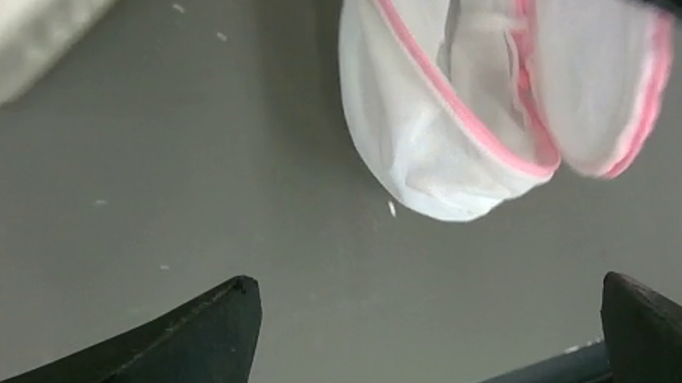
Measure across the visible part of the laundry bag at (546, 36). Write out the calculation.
Real span: about 14.4 cm
Endpoints: (340, 36), (670, 36)
Apparent span = 670 - 340 = 330 px
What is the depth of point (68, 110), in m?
0.25
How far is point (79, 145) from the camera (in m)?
0.25
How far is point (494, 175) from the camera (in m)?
0.27
